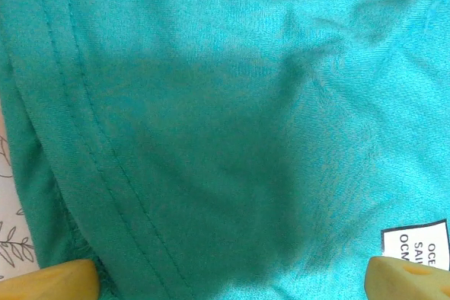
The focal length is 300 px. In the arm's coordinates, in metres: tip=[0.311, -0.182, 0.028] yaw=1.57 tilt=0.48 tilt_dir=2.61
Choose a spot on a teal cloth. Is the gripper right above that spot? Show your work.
Teal cloth: at (220, 140)
Going straight down, the gripper lands at: (222, 260)
Offset right in the picture ≈ 0.000 m
Offset up in the picture ≈ 0.043 m
Picture right, in the arm's axes = (cos(yaw), sin(yaw)) = (cos(1.57), sin(1.57)) = (0.001, 1.000)
Picture up, in the arm's axes = (-sin(yaw), cos(yaw)) = (-1.000, 0.001)
Move = offset right × picture right + offset up × picture up = 0.000 × (0.001, 1.000) + 0.043 × (-1.000, 0.001) = (-0.043, 0.000) m
Goal = tip + move = (0.311, -0.182) + (-0.043, 0.000) = (0.268, -0.182) m
Length of the move = √((-0.043)² + 0.000²) = 0.043 m
Lined up (within 0.02 m)? 0.043 ≥ 0.02, so no
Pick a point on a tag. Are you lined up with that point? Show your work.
Tag: at (419, 244)
Going straight down, the gripper lands at: (222, 260)
Offset right in the picture ≈ 0.088 m
Offset up in the picture ≈ -0.002 m
Picture right, in the arm's axes = (cos(yaw), sin(yaw)) = (cos(1.57), sin(1.57)) = (0.001, 1.000)
Picture up, in the arm's axes = (-sin(yaw), cos(yaw)) = (-1.000, 0.001)
Move = offset right × picture right + offset up × picture up = 0.088 × (0.001, 1.000) + (-0.002) × (-1.000, 0.001) = (0.002, 0.088) m
Goal = tip + move = (0.311, -0.182) + (0.002, 0.088) = (0.313, -0.094) m
Length of the move = √(0.002² + 0.088²) = 0.088 m
Lined up (within 0.02 m)? 0.088 ≥ 0.02, so no
